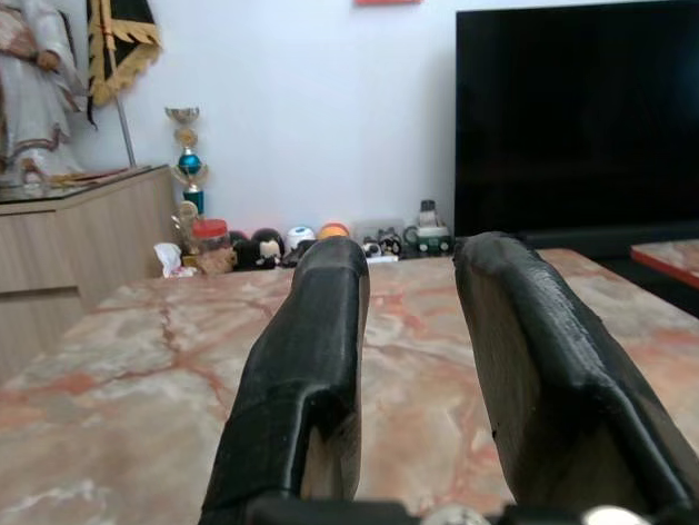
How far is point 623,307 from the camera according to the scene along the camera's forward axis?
0.66m

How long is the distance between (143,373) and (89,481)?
0.18 m

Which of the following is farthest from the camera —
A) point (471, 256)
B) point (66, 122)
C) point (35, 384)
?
point (66, 122)

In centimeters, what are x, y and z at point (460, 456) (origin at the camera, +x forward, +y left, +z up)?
(39.5, -9.7, -17.0)

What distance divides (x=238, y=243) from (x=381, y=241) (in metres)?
0.42

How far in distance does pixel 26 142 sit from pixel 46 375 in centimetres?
83.9

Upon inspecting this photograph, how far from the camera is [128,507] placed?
36.6cm

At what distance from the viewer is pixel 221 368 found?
57.0 centimetres

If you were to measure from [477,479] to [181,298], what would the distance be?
0.63 m

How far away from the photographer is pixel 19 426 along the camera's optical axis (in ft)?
1.57

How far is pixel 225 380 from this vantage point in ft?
1.78

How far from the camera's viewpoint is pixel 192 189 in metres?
1.32

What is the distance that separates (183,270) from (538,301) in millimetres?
1168

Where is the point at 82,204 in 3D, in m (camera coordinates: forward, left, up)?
(0.920, 0.548, 0.120)

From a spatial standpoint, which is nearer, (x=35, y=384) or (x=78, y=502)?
(x=78, y=502)

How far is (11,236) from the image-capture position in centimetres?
86.1

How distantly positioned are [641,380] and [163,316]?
0.77 metres

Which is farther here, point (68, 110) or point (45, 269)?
point (68, 110)

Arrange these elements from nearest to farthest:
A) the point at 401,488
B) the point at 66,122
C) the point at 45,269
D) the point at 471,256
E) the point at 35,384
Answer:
the point at 471,256 < the point at 401,488 < the point at 35,384 < the point at 45,269 < the point at 66,122

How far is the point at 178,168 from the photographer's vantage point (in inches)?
51.60

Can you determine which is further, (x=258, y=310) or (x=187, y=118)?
(x=187, y=118)

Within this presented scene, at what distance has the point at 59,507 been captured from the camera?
37.1 centimetres

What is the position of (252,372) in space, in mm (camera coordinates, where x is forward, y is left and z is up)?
(66, 14, -16)
